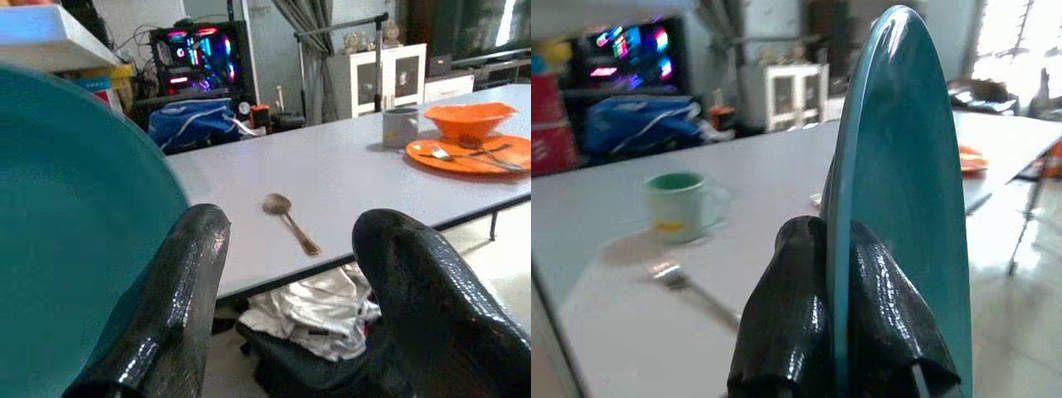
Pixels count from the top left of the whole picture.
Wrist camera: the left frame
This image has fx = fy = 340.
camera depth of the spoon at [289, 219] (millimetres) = 497
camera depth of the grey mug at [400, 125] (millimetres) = 733
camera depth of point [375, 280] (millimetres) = 89
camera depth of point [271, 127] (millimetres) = 1118
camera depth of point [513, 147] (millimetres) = 620
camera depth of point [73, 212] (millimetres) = 180
